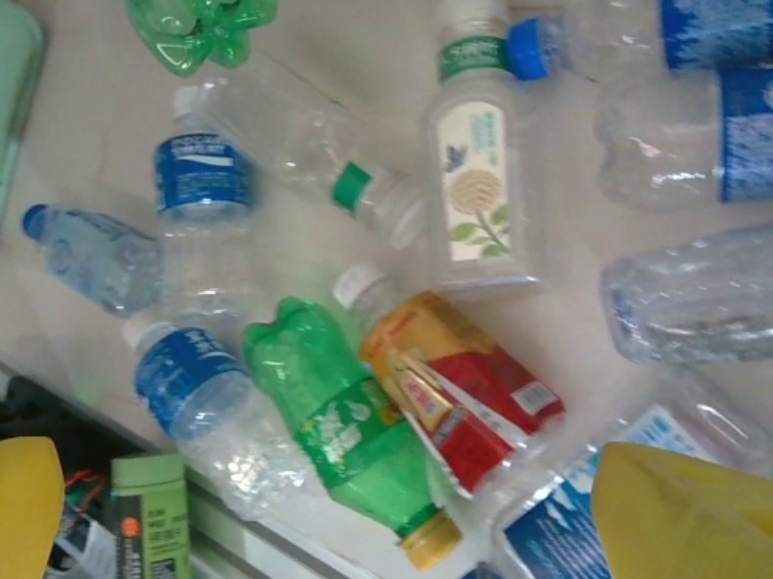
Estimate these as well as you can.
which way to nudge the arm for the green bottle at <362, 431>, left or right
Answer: Right
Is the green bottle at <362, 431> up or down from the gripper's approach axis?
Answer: Down
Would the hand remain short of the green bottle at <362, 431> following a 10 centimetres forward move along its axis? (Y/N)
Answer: Y
